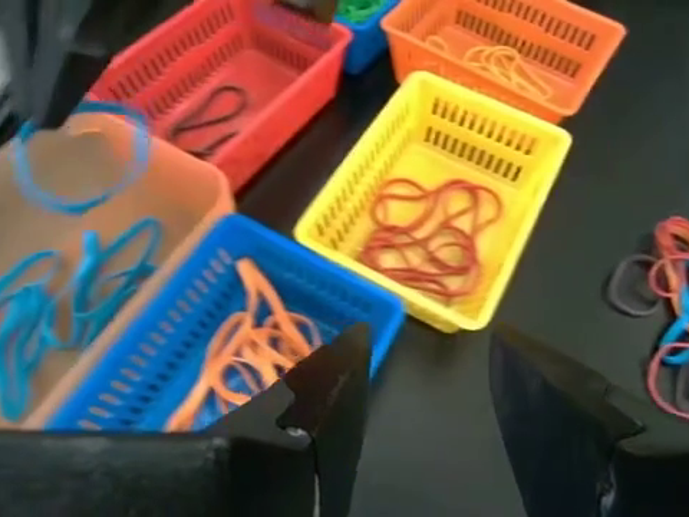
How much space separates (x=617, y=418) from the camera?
60mm

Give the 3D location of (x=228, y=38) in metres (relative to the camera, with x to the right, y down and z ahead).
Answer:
(-0.092, -0.176, 0.381)

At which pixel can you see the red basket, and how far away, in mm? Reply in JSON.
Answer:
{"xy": [227, 78], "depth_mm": 385}

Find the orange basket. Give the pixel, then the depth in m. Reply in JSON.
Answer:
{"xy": [507, 45], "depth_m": 0.392}

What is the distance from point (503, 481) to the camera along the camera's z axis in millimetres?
247

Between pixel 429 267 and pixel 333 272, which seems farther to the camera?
pixel 429 267

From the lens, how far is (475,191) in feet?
1.075

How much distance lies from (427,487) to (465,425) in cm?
4.0

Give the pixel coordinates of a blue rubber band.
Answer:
(78,150)

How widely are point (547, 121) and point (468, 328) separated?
0.168 meters

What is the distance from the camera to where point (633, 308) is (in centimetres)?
29.0

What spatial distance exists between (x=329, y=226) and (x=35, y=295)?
0.181m

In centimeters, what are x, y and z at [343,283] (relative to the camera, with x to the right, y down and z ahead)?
(0.0, 1.3, 24.8)

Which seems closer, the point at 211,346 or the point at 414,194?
the point at 211,346

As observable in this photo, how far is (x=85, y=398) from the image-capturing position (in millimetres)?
221

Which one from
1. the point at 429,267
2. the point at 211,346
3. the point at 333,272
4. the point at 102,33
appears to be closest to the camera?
the point at 102,33

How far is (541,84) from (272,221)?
25.1 cm

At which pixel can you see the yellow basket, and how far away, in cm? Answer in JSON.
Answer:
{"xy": [435, 203], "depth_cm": 32.5}

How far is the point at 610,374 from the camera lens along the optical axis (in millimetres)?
271

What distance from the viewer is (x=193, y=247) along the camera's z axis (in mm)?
249

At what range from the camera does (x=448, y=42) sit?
40.2cm
